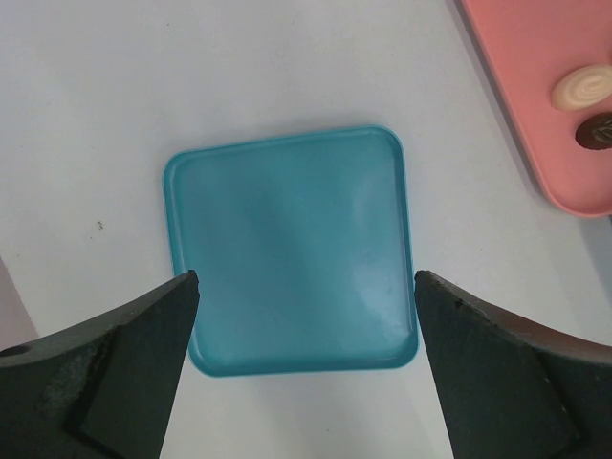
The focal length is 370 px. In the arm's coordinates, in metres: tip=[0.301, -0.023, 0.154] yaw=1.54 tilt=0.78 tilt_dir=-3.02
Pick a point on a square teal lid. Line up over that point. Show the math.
Square teal lid: pixel (290, 229)
Spot straight below the gripper: (334, 235)
Gap right in the picture ≈ -0.034 m
Gap up in the picture ≈ 0.005 m
Picture right, in the arm's axes = (cos(yaw), sin(yaw)) = (cos(1.54), sin(1.54)) = (0.031, 1.000)
Picture up, in the arm's axes = (-sin(yaw), cos(yaw)) = (-1.000, 0.031)
Move = gap right · picture right + gap up · picture up = -0.034 · (0.031, 1.000) + 0.005 · (-1.000, 0.031) = (-0.006, -0.034) m
Goal = tip + move = (0.301, -0.023) + (-0.006, -0.034) = (0.295, -0.057) m
Distance to move = √((-0.006)² + (-0.034)²) = 0.035 m
Lined up already (within 0.02 m)? 0.035 ≥ 0.02, so no
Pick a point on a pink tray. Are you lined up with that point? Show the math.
Pink tray: pixel (534, 40)
Spot straight below the gripper: (334, 235)
Gap right in the picture ≈ 0.136 m
Gap up in the picture ≈ 0.135 m
Picture right, in the arm's axes = (cos(yaw), sin(yaw)) = (cos(1.54), sin(1.54)) = (0.031, 1.000)
Picture up, in the arm's axes = (-sin(yaw), cos(yaw)) = (-1.000, 0.031)
Move = gap right · picture right + gap up · picture up = 0.136 · (0.031, 1.000) + 0.135 · (-1.000, 0.031) = (-0.131, 0.140) m
Goal = tip + move = (0.301, -0.023) + (-0.131, 0.140) = (0.170, 0.117) m
Distance to move = √((-0.131)² + 0.140²) = 0.192 m
Lined up (within 0.02 m)? 0.192 ≥ 0.02, so no
